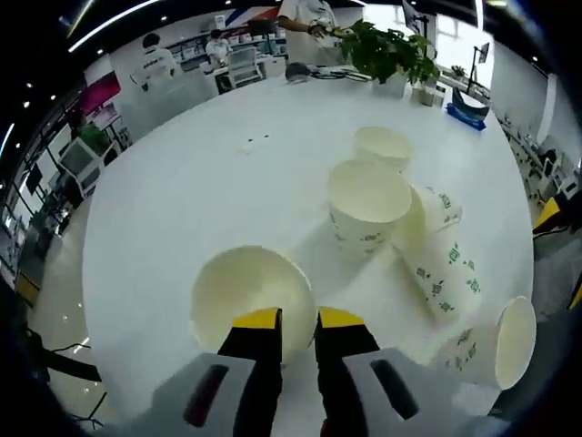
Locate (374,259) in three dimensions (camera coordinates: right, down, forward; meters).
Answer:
(0.084, 0.044, 0.190)

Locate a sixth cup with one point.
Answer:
[503,341]

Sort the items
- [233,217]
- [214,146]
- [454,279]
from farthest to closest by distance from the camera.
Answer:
[214,146]
[233,217]
[454,279]

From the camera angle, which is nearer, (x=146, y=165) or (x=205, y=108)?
(x=146, y=165)

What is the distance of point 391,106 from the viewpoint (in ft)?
1.52

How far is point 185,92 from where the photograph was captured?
2.017 ft

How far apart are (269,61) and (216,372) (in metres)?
3.18

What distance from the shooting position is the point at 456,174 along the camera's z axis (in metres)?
0.26

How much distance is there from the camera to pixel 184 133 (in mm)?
473

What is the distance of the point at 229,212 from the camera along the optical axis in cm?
25.0

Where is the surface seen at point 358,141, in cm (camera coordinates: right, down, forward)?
(7.0, -8.4, 19.2)

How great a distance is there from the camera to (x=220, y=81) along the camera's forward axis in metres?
2.07

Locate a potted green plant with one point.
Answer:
(389, 50)

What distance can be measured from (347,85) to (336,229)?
2.421 ft

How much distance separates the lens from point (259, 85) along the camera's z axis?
2.419 feet

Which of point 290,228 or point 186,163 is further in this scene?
point 186,163

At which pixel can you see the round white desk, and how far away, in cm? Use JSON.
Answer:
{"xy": [182, 182], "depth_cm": 31.1}

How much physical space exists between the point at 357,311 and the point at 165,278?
22.8cm

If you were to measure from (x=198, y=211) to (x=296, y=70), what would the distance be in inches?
29.87

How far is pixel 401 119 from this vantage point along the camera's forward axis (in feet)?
1.31
